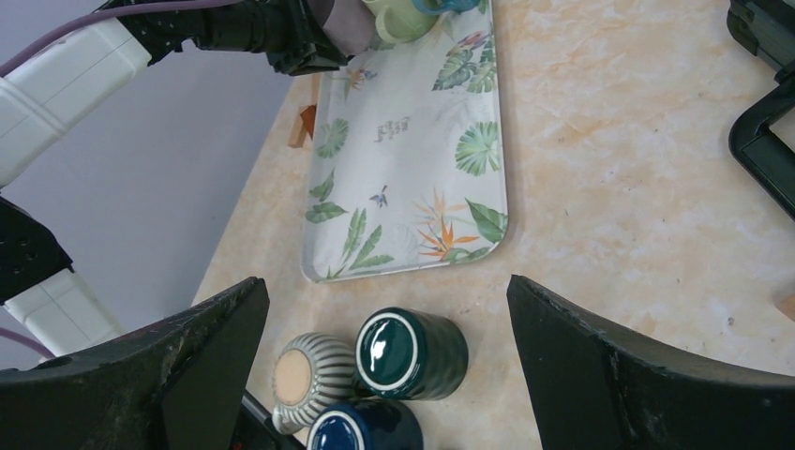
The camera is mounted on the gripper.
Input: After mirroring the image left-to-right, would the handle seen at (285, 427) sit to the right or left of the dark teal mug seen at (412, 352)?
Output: right
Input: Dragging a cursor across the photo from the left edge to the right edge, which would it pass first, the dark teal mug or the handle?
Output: the handle
